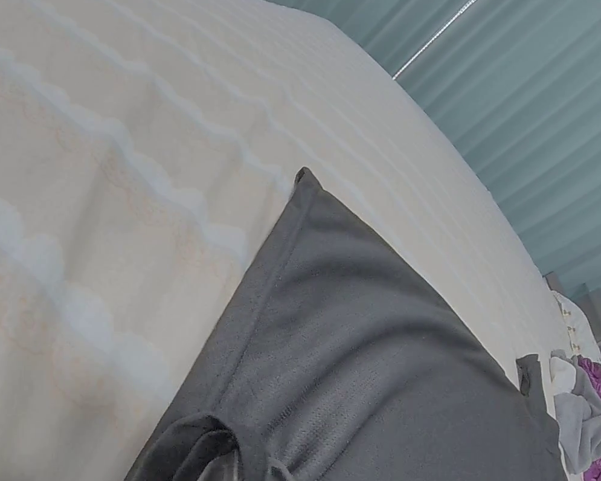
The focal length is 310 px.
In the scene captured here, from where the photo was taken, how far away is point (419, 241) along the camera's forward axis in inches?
13.24

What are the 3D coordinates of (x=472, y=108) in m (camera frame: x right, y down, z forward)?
(0.803, -0.631, 1.380)

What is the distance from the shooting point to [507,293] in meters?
0.536

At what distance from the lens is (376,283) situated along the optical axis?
221 mm

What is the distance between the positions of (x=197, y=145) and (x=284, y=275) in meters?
0.098

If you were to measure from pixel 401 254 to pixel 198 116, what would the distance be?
204mm

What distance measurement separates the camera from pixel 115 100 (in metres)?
0.168

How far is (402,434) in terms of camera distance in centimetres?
16.0

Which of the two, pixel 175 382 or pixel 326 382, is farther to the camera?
pixel 326 382

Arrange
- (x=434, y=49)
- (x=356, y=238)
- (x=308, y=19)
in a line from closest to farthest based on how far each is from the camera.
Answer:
(x=356, y=238)
(x=308, y=19)
(x=434, y=49)

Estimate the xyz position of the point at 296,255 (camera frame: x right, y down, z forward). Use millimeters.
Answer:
(-2, 9, 181)

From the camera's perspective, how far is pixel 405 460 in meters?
0.152

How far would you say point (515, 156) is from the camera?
1.407 meters

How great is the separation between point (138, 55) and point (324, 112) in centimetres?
21.9

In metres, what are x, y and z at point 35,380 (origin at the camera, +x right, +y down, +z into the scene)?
(-0.085, 0.042, 0.072)

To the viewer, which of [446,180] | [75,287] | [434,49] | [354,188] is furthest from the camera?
[434,49]

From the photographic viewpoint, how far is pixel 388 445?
0.489ft

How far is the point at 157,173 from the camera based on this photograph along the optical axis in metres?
0.156

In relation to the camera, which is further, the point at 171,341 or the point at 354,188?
the point at 354,188

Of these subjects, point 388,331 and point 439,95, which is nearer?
point 388,331

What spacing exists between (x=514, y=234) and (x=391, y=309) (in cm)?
118.0

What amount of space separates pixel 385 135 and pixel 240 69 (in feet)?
0.887

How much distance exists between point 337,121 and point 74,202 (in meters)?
0.327
